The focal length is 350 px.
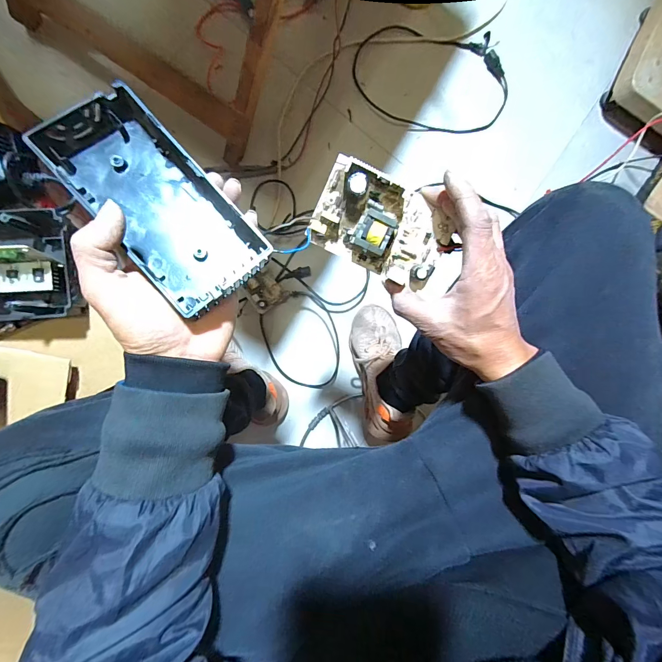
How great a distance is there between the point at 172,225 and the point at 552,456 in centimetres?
35.7

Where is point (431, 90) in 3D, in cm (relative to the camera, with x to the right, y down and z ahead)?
(21.9, -52.6, 77.1)

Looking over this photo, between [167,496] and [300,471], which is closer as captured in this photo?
[167,496]

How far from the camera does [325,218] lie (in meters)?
0.311

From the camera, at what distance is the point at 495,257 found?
0.279 metres

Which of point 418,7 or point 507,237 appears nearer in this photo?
point 507,237

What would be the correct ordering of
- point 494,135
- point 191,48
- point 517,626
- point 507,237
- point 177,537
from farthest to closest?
point 494,135, point 191,48, point 507,237, point 517,626, point 177,537

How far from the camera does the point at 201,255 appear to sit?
0.904ft

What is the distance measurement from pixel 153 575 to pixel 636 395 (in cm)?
43.4

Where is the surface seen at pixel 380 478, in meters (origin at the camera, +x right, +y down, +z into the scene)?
(0.050, 0.148, 0.352)

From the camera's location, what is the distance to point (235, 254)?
28.4cm

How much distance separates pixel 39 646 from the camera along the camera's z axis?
0.701 ft

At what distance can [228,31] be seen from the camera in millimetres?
739

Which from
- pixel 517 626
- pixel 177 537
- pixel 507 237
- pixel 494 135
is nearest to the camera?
pixel 177 537

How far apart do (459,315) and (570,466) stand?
0.142 metres

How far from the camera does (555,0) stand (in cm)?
77.9

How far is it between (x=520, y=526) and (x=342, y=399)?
1.626 ft

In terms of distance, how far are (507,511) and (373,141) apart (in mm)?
736

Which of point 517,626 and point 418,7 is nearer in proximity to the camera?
point 517,626

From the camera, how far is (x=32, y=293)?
0.438 meters

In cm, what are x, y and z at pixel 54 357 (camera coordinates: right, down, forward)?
(-34.9, 3.3, 44.3)

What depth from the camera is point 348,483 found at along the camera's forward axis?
0.349 m

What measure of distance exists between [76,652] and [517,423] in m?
0.347
